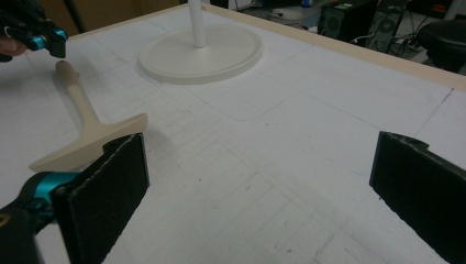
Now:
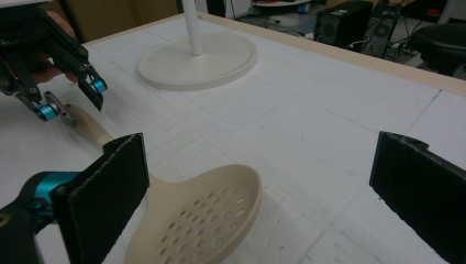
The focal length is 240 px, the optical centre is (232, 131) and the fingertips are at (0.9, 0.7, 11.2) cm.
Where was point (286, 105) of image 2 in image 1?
[292, 101]
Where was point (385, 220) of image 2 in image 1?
[397, 224]
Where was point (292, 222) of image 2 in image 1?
[300, 224]
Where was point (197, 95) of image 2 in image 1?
[200, 88]
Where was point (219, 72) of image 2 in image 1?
[223, 65]
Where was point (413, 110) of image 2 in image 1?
[424, 109]
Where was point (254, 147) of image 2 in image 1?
[260, 145]
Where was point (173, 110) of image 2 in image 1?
[175, 104]
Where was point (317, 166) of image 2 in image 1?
[325, 166]
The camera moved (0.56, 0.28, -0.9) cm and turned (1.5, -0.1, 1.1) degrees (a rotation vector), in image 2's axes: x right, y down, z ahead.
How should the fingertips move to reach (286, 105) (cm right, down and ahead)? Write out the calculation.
In image 1: (292, 101)
Lens distortion: small
Corrected for the turn = (292, 101) rotated by (-1.5, 0.1, -1.1) degrees = (292, 106)
Disparity in x = 292 - 286 = 6 px, too small to triangulate
Depth by eye ~ 30.3 cm
Right of the camera = (x - centre x) * depth / focal length = (286 - 232) * 30.3 / 240 = 6.8 cm
Down from the camera = (y - centre y) * depth / focal length = (105 - 131) * 30.3 / 240 = -3.3 cm
Offset = (right, down, depth) - fingertips = (6.8, -3.3, 30.3) - (0.9, 0.7, 11.2) = (5.9, -4.0, 19.1) cm
If I closed now, would that point be between the fingertips? no
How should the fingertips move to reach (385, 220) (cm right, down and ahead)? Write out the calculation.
In image 1: (397, 224)
Lens distortion: small
Corrected for the turn = (397, 224) rotated by (-1.5, 0.1, -1.1) degrees = (401, 228)
Disparity in x = 401 - 385 = 16 px
Pixels from centre = 401 - 232 = 169 px
Depth = (focal length * move right - pixels from centre * move ahead) / disparity = (240 * 0.56 - 169 * (-0.9)) / 16 = (134.4 - (-152.1)) / 16 = 286.5 / 16 = 17.9 cm
Right of the camera = (x - centre x) * depth / focal length = (385 - 232) * 17.9 / 240 = 11.4 cm
Down from the camera = (y - centre y) * depth / focal length = (220 - 131) * 17.9 / 240 = 6.6 cm
Offset = (right, down, depth) - fingertips = (11.4, 6.6, 17.9) - (0.9, 0.7, 11.2) = (10.5, 5.9, 6.7) cm
If I closed now, would that point be between the fingertips? no
